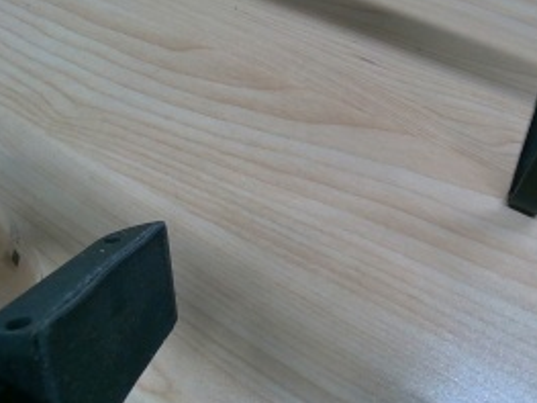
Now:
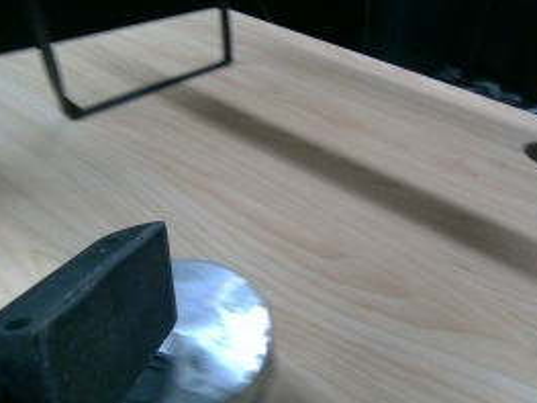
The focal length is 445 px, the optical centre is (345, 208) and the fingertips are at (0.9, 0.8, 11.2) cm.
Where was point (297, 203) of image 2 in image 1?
out of view
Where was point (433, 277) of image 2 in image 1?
[323, 69]
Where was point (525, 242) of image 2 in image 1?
[449, 37]
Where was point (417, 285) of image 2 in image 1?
[299, 77]
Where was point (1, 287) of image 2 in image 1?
out of view
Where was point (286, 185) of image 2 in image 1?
out of view
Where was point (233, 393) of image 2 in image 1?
out of view
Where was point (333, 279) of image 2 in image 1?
[179, 72]
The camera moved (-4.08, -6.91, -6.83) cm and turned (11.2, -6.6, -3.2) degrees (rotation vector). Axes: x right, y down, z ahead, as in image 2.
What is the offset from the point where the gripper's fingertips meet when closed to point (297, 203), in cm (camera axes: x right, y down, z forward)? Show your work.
Match in image 1: out of view, so can't triangulate
Depth ≈ 33.8 cm
Right of the camera = (x - centre x) · depth / focal length = (297 - 345) · 33.8 / 445 = -3.6 cm
Down from the camera = (y - centre y) · depth / focal length = (203 - 208) · 33.8 / 445 = -0.4 cm
From the fingertips = (right, down, depth) - fingertips = (-3.6, -0.4, 33.8) - (0.9, 0.8, 11.2) = (-4.5, -1.2, 22.6) cm
Between the fingers? no
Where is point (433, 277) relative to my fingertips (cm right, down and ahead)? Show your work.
Match in image 1: (323, 69)
Lens distortion: small
Without the rotation = (323, 69) rotated by (-11.2, 6.6, 3.2) degrees = (379, 160)
Disparity in y = 160 - 277 = -117 px
Pixels from centre = 160 - 208 = -48 px
Depth = (focal length · move down - pixels from centre · move ahead) / disparity = (445 · (-6.91) - (-48) · (-6.83)) / (-117) = (-3074.95 - 327.84) / (-117) = -3402.79 / (-117) = 29.1 cm
Right of the camera = (x - centre x) · depth / focal length = (433 - 345) · 29.1 / 445 = 5.8 cm
Down from the camera = (y - centre y) · depth / focal length = (277 - 208) · 29.1 / 445 = 4.5 cm
From the fingertips = (right, down, depth) - fingertips = (5.8, 4.5, 29.1) - (0.9, 0.8, 11.2) = (4.9, 3.7, 17.9) cm
Between the fingers? no
